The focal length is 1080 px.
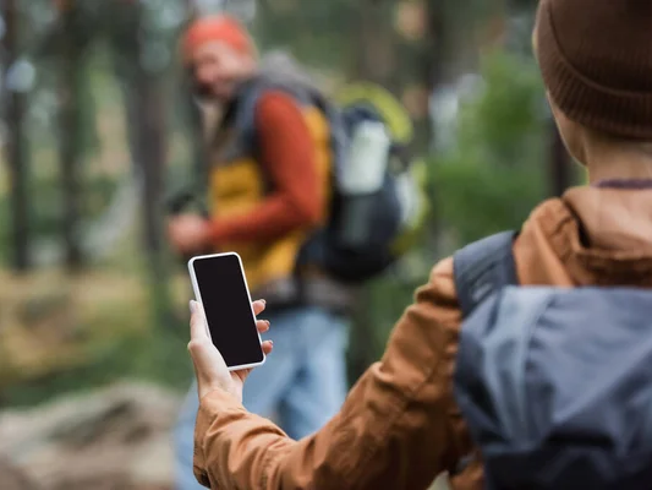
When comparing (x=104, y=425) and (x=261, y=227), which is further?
(x=104, y=425)

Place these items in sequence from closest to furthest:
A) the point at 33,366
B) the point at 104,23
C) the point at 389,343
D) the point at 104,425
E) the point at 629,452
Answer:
1. the point at 629,452
2. the point at 389,343
3. the point at 104,425
4. the point at 33,366
5. the point at 104,23

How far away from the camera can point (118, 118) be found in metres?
36.9

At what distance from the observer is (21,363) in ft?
39.5

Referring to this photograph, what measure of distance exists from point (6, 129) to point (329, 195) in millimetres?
14125

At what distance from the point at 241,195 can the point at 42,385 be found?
922 centimetres

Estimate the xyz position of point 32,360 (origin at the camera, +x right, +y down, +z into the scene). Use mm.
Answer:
(-3329, 1311, 12188)

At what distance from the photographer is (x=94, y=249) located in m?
20.6

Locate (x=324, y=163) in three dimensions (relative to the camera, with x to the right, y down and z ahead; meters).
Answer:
(0.00, -0.27, 3.59)

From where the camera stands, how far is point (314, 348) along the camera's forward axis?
361cm

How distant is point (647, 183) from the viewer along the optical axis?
4.52 ft

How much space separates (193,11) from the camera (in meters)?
14.8

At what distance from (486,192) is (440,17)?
300 inches

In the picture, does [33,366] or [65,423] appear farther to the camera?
[33,366]

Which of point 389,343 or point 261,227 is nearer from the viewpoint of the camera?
point 389,343

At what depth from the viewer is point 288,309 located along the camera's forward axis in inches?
140

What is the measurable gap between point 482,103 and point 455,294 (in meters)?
7.73

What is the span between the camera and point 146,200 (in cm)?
2134

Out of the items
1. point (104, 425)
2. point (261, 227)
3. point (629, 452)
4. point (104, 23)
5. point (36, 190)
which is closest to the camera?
point (629, 452)

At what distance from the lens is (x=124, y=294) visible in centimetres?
1504

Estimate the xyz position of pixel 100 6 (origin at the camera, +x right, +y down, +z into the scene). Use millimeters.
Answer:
(-3282, -3470, 15689)

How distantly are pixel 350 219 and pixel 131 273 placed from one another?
14499 millimetres

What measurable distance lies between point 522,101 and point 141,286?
8.34 metres
